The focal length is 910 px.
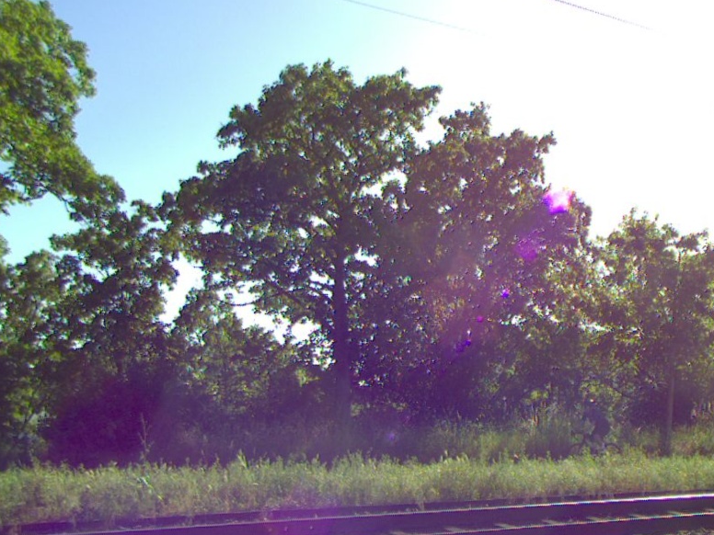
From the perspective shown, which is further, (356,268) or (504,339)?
(504,339)

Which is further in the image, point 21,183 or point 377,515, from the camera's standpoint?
point 21,183

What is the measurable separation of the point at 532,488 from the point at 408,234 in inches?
461

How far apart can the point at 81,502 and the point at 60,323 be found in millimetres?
17436

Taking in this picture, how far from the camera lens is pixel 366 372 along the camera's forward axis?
87.4 feet

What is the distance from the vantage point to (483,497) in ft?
35.9

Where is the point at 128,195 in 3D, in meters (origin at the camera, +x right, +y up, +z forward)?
(-6.36, 1.88, 26.48)

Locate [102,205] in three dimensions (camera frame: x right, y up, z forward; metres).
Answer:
(-5.70, 1.29, 21.34)

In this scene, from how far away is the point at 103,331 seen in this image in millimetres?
25194

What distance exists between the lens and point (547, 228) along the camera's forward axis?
2504 cm

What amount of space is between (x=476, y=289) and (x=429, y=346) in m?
2.28

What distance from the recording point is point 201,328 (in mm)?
32128

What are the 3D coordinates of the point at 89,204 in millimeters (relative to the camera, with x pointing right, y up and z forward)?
(-5958, 1308, 21231)

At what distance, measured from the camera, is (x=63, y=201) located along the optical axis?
70.5ft

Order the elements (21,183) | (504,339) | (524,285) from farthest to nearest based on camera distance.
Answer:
(524,285) > (504,339) > (21,183)

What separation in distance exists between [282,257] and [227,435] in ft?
33.9

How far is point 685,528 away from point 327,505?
12.7 feet

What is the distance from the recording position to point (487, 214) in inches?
1227

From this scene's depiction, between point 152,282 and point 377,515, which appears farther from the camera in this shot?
point 152,282

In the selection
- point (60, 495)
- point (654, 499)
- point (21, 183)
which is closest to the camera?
point (60, 495)

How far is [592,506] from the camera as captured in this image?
10806 millimetres

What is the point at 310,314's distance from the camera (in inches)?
1030

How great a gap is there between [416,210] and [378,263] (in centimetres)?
259
